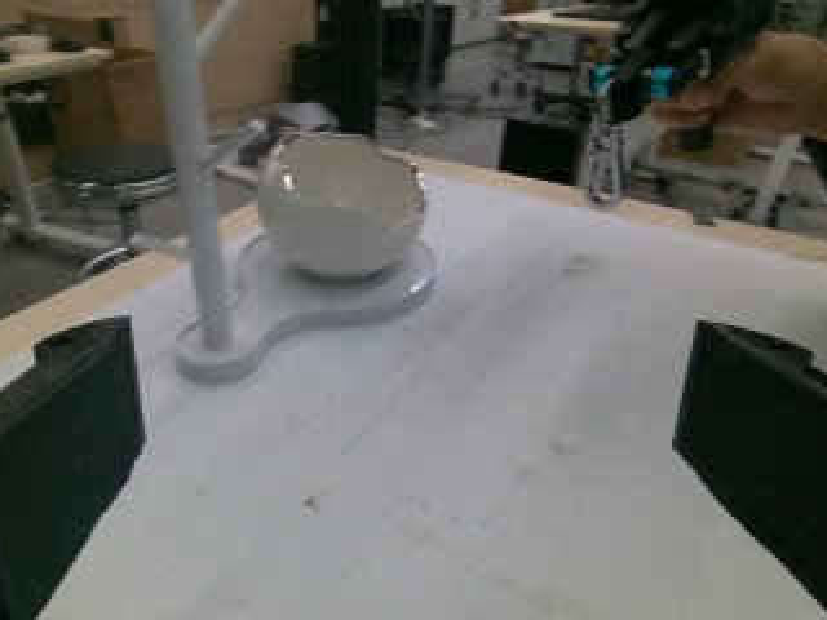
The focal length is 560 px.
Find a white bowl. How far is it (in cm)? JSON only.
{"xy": [352, 226], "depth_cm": 39.7}
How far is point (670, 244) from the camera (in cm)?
55.9
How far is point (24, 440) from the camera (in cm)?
6.1
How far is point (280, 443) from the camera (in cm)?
32.4
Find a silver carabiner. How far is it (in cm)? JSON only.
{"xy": [608, 135], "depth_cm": 30.1}
